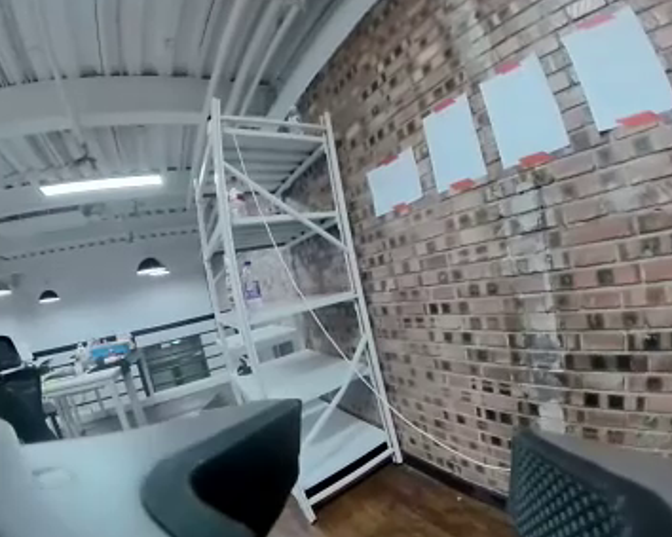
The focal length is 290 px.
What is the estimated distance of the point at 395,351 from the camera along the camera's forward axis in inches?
52.44

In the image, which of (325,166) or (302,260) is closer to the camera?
(325,166)

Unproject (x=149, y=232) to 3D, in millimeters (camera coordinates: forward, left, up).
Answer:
(4792, 3301, 613)

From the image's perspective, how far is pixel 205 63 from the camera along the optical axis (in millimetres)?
2039

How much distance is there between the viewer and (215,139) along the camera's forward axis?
119.3 cm

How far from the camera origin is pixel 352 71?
1307 mm

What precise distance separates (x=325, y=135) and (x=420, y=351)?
1.204m

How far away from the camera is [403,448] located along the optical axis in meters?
1.417

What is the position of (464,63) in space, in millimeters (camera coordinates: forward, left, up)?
(778, -402, 701)

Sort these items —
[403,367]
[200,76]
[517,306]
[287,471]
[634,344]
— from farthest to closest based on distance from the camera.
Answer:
[200,76] > [403,367] > [517,306] > [634,344] > [287,471]

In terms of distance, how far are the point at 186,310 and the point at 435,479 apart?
17.229 ft

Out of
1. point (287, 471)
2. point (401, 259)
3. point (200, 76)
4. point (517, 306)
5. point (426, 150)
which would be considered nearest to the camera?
point (287, 471)

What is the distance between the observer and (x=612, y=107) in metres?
0.439

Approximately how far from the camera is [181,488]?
4.8 cm

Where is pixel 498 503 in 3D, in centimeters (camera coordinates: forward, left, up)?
(87.4, -62.7, -100.6)

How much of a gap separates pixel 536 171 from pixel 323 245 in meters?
1.317

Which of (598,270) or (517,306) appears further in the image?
(517,306)

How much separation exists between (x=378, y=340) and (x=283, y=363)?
823 mm

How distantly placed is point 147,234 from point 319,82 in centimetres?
456.8

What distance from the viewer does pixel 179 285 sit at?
524.7 centimetres

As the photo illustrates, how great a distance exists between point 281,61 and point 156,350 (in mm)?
4152

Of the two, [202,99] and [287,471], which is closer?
[287,471]

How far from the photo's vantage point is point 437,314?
106.9 cm
